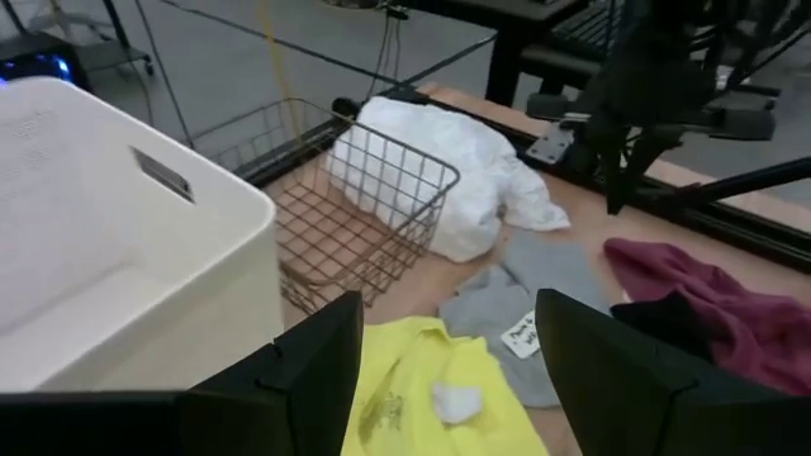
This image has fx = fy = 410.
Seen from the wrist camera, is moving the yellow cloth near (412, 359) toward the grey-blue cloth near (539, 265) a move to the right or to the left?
right

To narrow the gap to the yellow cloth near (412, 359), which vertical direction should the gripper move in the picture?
down

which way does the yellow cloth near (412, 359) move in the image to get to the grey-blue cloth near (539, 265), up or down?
up

